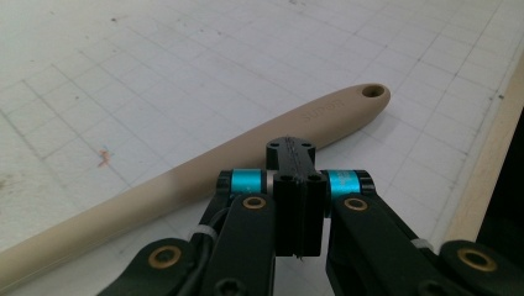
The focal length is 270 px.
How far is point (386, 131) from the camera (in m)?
0.142
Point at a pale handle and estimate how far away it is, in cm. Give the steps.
Location: (330, 117)
Edge pixels: (182, 164), (197, 197)
Size in the image = √((197 - 182)² + (197 - 164)²) = 36 px
True size ≈ 1.4 cm
Distance = focal length × true size / size in the image = 270 × 1.4 / 36 = 10.5 cm
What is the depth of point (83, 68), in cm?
17.8
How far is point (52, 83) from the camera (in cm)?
17.0
